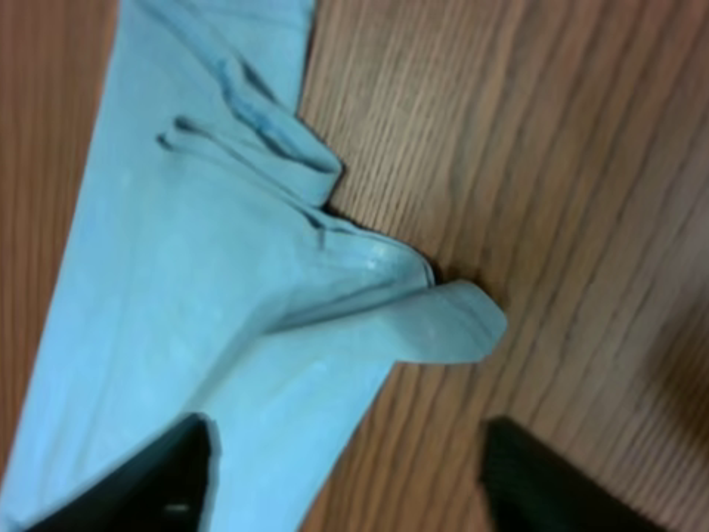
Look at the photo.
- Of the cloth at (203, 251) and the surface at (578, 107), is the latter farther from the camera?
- nope
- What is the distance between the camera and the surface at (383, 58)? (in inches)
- 7 in
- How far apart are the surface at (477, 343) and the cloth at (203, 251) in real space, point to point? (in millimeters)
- 133 mm
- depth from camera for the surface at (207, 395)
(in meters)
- 0.25 m
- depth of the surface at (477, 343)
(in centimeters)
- 20 cm
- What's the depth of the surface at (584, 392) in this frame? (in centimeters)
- 20 cm
